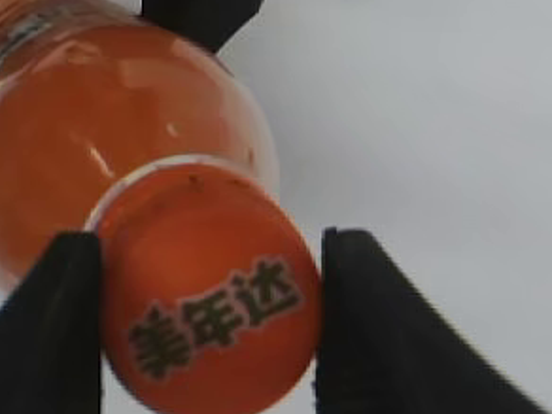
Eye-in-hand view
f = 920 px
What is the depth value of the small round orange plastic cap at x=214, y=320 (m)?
0.115 m.

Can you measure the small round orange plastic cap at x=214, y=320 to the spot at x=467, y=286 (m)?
The distance is about 0.323 m.

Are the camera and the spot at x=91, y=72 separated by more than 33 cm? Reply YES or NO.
NO.

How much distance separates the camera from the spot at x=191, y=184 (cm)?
I'd estimate 12.4 cm.

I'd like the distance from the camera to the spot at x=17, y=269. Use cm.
I'd say 15.2 cm.

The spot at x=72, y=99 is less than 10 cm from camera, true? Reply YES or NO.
NO.

